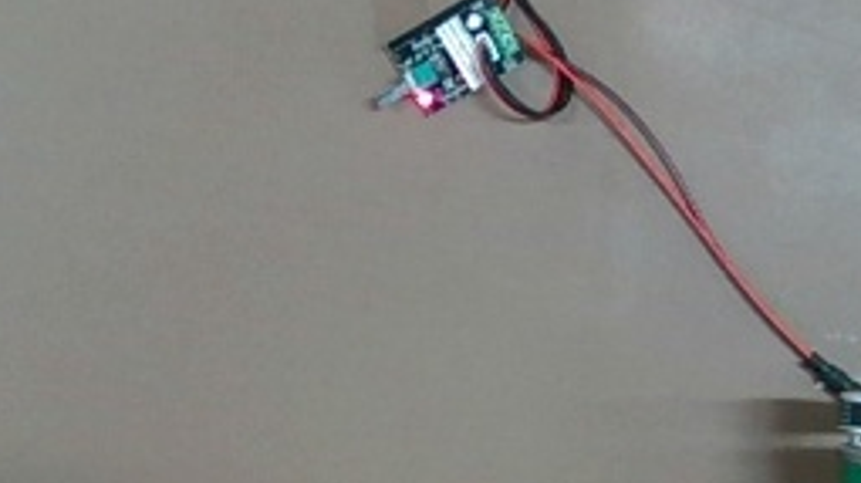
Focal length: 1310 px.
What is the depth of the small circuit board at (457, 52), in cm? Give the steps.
Physical size ≈ 6.3 cm
Opposite edges: (378, 96), (508, 24)
Size in pixels = sqrt((508 - 378)^2 + (96 - 24)^2) = 149 px
Distance from the camera = focal length * physical size / size in pixels = 1310 * 6.3 / 149 = 55.4 cm
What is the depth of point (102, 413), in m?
0.577
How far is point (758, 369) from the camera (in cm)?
58.4
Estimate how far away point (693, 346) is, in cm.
58.2
